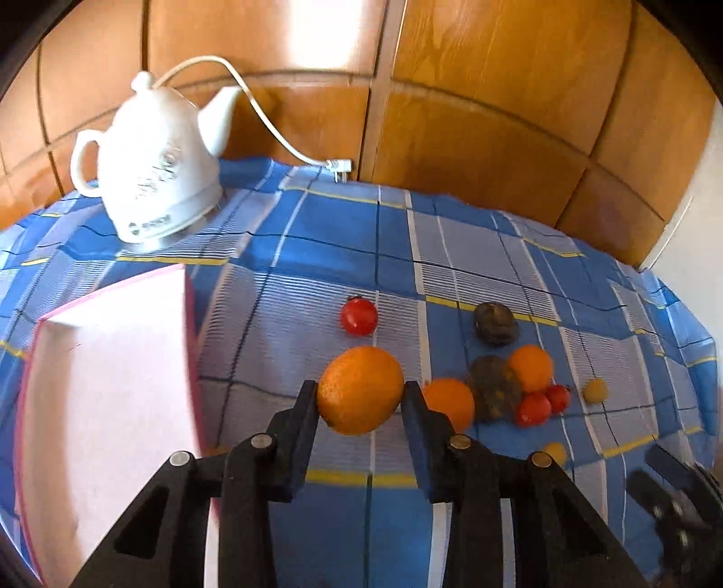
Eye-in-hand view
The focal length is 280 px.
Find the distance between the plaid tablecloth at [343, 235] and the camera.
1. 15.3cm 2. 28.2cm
2

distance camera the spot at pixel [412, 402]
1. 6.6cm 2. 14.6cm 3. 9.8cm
3

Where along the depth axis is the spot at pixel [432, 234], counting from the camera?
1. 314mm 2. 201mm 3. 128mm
1

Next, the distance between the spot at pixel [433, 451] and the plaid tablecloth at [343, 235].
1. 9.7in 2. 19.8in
1

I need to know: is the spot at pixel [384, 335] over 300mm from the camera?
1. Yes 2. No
2

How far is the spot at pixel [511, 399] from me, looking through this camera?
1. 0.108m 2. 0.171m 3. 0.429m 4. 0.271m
2

